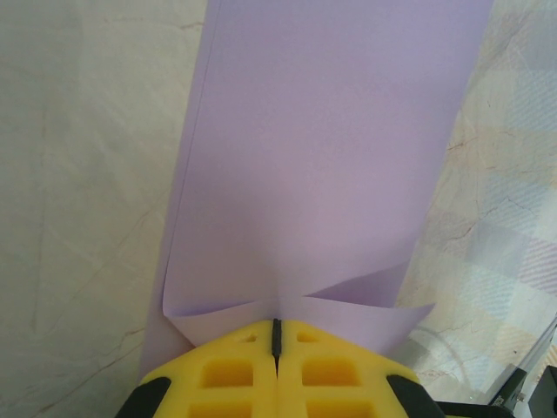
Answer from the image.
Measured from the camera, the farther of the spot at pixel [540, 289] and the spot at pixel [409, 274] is the spot at pixel [540, 289].
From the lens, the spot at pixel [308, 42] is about 7.3 cm away.
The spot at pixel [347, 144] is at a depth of 9.1 cm.
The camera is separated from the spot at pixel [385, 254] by 12.2 cm.
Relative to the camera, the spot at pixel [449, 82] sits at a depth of 11.5 cm.
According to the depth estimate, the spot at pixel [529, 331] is 39.7 cm from the camera.
